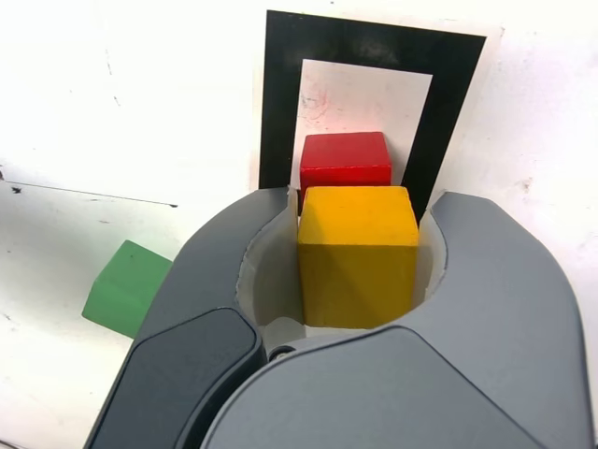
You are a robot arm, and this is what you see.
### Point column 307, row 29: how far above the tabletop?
~0.0 cm

